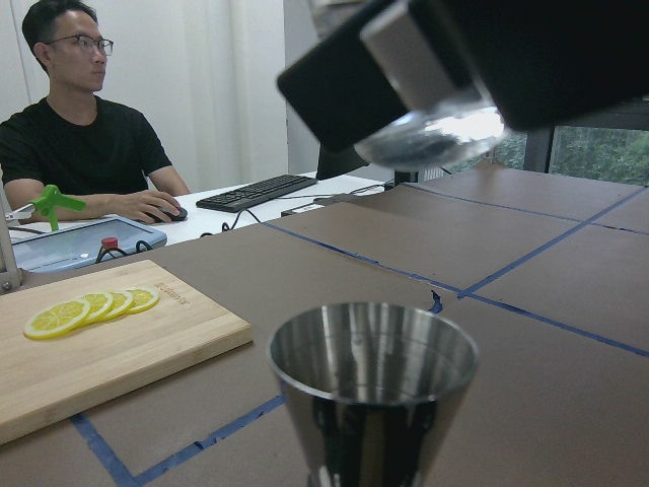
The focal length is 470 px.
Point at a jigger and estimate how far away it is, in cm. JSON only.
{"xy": [375, 375], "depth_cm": 15.8}
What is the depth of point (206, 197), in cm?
143.0
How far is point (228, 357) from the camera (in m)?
0.426
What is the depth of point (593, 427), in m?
0.336
